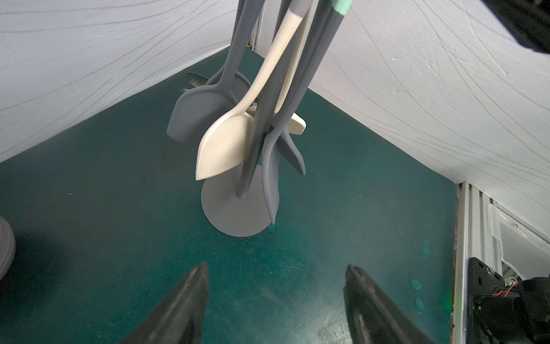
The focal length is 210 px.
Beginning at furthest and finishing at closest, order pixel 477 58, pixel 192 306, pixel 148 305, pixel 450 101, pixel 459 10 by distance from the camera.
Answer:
1. pixel 450 101
2. pixel 477 58
3. pixel 459 10
4. pixel 148 305
5. pixel 192 306

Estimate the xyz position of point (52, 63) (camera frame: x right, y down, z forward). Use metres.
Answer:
(-0.313, -0.143, 0.285)

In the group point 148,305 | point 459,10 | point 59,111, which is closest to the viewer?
point 148,305

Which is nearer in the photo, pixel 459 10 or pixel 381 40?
pixel 459 10

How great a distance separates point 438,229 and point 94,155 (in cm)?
67.2

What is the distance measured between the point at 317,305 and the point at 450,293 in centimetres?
26.7

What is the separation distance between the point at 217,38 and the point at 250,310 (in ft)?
1.876

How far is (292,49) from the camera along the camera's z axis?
0.143 meters

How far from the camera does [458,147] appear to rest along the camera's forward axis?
1.647 ft

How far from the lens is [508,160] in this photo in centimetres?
46.3

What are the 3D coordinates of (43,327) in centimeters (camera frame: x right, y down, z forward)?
(-26.0, 16.3, 24.0)

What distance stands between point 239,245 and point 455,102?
0.535m

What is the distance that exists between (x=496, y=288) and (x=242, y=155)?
1.757 feet

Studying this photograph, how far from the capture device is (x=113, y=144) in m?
0.357

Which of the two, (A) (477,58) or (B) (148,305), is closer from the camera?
(B) (148,305)

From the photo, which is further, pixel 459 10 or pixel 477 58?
pixel 477 58

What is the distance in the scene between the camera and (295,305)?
1.029ft

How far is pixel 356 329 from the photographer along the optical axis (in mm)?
85

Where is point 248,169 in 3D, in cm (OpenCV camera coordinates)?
(-3.8, -0.4, 29.2)

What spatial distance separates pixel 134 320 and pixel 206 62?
1.644 ft

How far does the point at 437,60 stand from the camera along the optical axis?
421 millimetres

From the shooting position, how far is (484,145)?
0.470 metres

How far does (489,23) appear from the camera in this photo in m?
0.353
